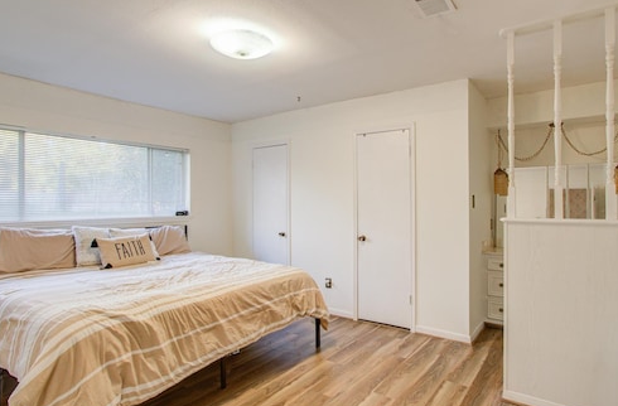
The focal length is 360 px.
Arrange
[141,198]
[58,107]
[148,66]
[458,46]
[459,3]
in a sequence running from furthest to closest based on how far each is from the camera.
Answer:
[141,198], [58,107], [148,66], [458,46], [459,3]

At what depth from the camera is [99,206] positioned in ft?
13.5

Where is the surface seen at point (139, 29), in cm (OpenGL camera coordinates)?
(-111, 114, -247)

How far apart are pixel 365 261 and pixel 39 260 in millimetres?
2997

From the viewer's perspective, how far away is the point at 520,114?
3.63 m

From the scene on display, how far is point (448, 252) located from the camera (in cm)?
338

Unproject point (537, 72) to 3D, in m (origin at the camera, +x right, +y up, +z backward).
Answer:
(1.99, 1.14, -3.01)

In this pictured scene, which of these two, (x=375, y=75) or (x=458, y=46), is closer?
(x=458, y=46)

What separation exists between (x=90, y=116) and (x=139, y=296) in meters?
2.48

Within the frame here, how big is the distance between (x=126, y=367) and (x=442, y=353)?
2.41 meters

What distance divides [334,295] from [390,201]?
4.33 feet

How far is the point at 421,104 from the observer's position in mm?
3530

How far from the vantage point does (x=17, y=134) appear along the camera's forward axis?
357cm

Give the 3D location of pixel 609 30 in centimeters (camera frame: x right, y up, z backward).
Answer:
(172, 98, -195)

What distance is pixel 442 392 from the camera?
2.42 metres

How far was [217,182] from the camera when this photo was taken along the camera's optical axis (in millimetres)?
5166

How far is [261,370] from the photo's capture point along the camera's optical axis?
2854 mm

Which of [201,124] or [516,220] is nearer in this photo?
[516,220]

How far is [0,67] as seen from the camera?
322 cm

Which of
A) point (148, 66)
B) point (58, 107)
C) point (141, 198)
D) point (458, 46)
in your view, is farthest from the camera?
point (141, 198)

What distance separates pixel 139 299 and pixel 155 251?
166cm

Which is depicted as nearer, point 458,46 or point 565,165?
point 458,46

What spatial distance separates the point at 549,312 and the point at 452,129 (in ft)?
6.00
